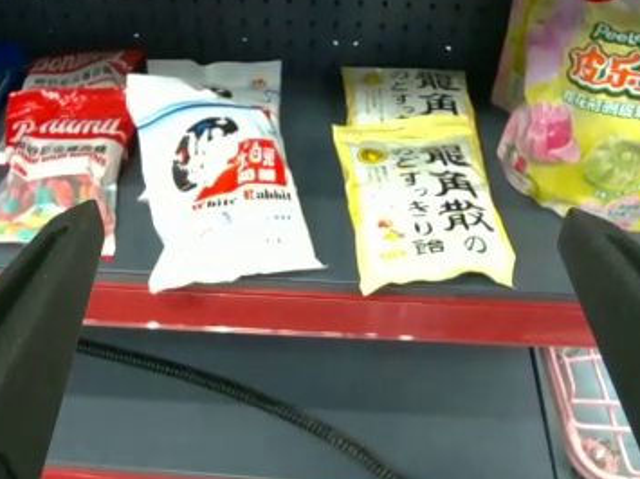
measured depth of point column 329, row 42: 61 centimetres.
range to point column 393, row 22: 59 centimetres.
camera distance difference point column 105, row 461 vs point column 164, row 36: 11 centimetres.
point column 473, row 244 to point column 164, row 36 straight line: 37 centimetres.
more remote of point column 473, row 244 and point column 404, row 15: Point column 404, row 15.
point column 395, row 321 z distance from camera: 46 centimetres.
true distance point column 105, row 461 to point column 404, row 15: 61 centimetres.
